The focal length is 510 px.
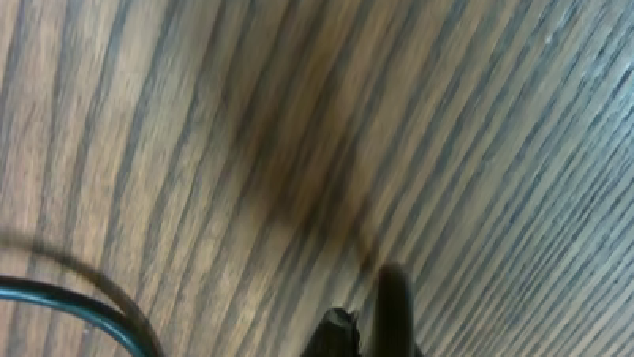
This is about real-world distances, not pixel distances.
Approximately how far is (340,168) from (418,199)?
0.058 ft

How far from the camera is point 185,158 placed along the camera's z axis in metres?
0.110

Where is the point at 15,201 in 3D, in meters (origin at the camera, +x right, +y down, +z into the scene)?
(-0.067, 0.005, 0.123)

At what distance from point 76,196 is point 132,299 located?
30 millimetres

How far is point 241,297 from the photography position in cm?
12.8

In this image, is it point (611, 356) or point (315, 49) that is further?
point (611, 356)

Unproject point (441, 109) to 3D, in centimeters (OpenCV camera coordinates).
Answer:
(2.4, -1.3, 9.6)

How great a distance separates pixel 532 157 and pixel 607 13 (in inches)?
1.18

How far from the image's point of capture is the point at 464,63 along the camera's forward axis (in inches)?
3.57

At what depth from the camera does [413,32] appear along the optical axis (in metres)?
0.090

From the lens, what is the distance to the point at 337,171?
106mm

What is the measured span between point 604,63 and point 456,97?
27mm

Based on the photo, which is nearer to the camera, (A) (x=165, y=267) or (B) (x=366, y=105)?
(B) (x=366, y=105)

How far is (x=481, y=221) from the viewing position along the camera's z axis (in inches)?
4.19

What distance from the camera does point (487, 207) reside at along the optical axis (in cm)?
10.5

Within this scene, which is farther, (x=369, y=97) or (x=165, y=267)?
(x=165, y=267)

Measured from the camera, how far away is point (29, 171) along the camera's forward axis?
4.67 inches

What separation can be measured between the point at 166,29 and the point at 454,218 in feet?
0.224

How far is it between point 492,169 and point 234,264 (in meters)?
0.062

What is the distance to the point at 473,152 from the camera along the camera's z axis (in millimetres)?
99

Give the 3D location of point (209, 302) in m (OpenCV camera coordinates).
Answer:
(-0.025, 0.030, 0.130)
